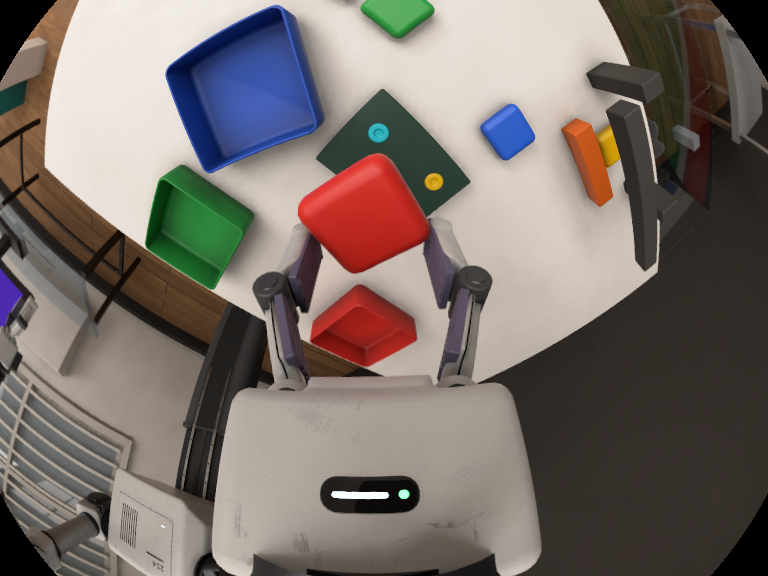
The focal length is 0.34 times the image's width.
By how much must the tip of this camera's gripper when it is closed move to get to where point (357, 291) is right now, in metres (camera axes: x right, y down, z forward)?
(-0.031, 0.025, 0.236)

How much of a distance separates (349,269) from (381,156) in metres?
0.060

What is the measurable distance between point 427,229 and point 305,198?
0.197 ft

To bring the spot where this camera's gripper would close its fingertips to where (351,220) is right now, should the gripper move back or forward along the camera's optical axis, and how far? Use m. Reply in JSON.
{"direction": "back", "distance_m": 0.019}

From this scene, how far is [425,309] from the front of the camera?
432 millimetres

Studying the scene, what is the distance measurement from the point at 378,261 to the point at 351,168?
4.9cm

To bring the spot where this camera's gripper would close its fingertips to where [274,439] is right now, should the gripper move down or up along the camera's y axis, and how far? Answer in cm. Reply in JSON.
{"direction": "down", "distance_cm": 5.2}

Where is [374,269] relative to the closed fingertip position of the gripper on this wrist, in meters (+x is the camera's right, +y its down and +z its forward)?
(-0.007, -0.006, 0.233)

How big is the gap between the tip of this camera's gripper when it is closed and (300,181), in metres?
0.191

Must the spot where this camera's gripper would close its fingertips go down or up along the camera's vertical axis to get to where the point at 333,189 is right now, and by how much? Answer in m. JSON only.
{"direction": "up", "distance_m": 0.023}

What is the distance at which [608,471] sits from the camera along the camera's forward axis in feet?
1.987

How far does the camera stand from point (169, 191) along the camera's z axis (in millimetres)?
244

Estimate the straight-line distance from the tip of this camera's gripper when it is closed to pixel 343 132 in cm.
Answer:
16.4

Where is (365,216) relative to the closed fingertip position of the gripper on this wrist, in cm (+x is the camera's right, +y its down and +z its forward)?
(-0.2, -1.2, -2.1)

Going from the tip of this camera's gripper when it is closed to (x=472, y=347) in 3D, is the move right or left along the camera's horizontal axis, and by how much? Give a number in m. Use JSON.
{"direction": "right", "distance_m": 0.037}

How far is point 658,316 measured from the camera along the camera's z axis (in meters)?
0.731

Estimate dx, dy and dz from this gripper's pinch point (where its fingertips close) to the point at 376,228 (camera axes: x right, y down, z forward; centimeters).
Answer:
(0.3, -0.8, -1.6)

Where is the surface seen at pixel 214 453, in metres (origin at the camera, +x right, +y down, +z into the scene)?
(-0.489, 0.478, 0.540)

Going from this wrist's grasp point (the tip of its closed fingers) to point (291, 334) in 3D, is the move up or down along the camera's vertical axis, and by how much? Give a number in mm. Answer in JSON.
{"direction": "down", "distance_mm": 36}

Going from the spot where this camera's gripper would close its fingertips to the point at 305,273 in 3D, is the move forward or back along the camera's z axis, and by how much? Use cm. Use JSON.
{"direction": "back", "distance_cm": 1.9}
